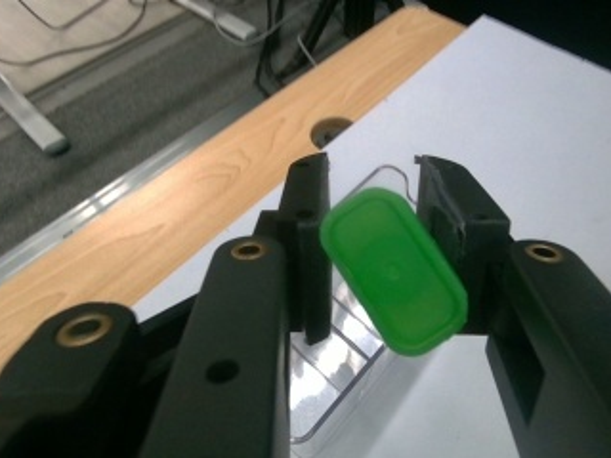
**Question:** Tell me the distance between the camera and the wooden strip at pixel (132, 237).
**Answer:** Relative to the camera, the wooden strip at pixel (132, 237) sits at a depth of 34.2 cm.

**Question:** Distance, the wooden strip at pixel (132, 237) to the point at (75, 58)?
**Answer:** The distance separating the wooden strip at pixel (132, 237) and the point at (75, 58) is roughly 149.4 cm.

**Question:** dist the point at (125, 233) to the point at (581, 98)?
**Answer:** Going straight from the point at (125, 233) to the point at (581, 98) covers 43.9 cm.

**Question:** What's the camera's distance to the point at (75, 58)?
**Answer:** The depth of the point at (75, 58) is 153.3 cm.

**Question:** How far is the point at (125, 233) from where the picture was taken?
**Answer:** The range from the camera to the point at (125, 233) is 34.4 cm.

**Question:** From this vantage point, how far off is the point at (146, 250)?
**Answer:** In camera coordinates, the point at (146, 250) has a depth of 33.4 cm.

